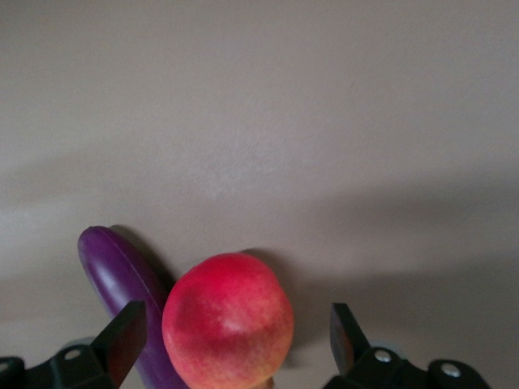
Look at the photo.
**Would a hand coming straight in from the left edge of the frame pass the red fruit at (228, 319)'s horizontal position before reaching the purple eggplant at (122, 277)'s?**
no

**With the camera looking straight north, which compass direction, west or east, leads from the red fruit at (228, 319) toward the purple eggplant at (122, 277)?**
west

